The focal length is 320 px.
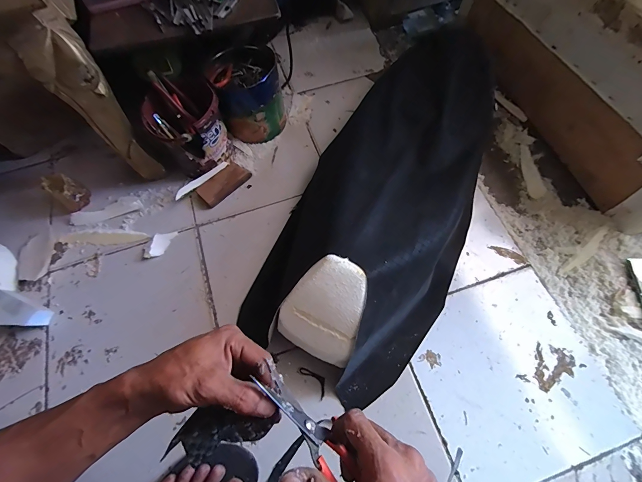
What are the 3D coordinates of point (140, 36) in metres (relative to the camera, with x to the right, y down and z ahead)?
(-0.304, -0.345, 0.539)

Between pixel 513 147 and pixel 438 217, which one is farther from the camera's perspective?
pixel 513 147

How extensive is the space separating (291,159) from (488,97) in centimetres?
41.6

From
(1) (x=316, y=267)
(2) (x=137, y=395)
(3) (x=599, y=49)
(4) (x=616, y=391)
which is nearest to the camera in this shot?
(2) (x=137, y=395)

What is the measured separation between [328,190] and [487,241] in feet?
1.087

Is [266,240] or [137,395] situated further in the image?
[266,240]

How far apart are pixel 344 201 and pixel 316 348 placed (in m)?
0.229

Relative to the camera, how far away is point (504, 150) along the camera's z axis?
28.86 inches

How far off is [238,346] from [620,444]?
594mm

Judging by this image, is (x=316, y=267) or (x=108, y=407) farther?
(x=316, y=267)

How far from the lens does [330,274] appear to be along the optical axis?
447 millimetres

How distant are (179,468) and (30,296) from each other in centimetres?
42.2

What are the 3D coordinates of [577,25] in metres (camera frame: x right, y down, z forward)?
(0.469, -0.393, 0.585)

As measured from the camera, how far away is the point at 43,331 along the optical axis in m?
0.572

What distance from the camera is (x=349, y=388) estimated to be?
1.714ft

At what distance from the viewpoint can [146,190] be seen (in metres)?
0.683

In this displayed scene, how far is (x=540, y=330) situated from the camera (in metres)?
0.552

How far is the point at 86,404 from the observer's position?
28.8 centimetres

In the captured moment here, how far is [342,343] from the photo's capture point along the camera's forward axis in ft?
1.501

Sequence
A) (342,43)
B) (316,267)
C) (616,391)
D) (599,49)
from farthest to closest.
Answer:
(342,43) → (599,49) → (616,391) → (316,267)

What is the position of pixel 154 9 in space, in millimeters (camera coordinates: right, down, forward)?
(-291, -405, 561)

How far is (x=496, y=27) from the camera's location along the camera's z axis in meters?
0.744

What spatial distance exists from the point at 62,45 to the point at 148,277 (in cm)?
37.5
